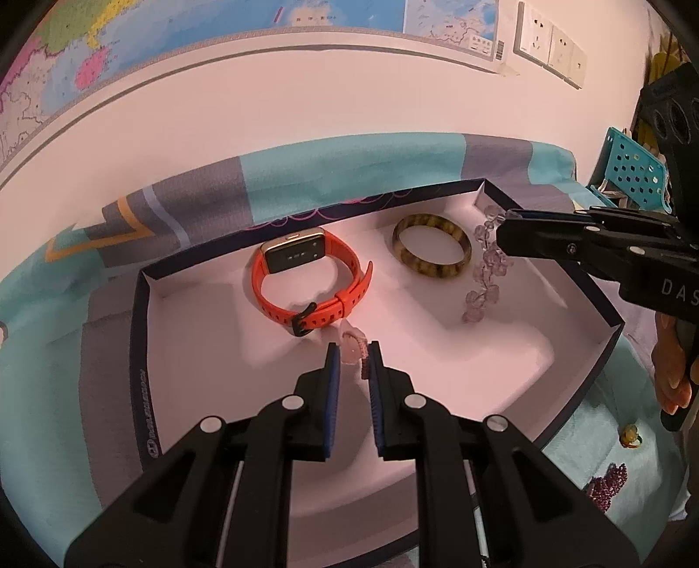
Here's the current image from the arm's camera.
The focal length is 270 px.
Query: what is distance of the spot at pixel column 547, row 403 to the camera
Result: around 4.7 in
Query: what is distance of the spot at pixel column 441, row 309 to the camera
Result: around 6.4 in
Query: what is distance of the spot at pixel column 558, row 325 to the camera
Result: around 6.2 in
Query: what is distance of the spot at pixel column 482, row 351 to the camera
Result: around 5.7 in
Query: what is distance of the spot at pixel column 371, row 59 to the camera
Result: around 7.3 in
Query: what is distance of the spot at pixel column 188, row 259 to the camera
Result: around 6.0 in
